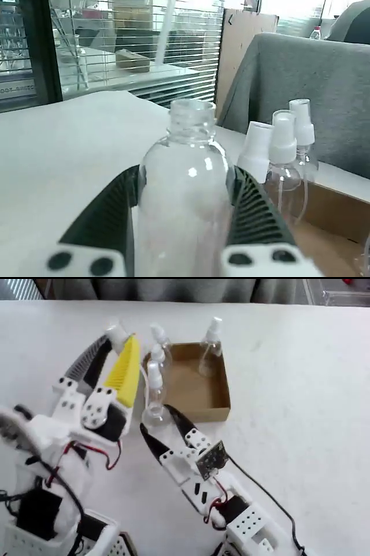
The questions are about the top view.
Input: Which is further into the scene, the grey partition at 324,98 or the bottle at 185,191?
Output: the grey partition
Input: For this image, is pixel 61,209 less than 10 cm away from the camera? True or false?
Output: false
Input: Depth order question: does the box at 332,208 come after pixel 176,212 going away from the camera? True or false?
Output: true
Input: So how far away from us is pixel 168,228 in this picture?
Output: 12.0 cm
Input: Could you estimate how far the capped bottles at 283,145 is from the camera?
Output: 21.8 cm
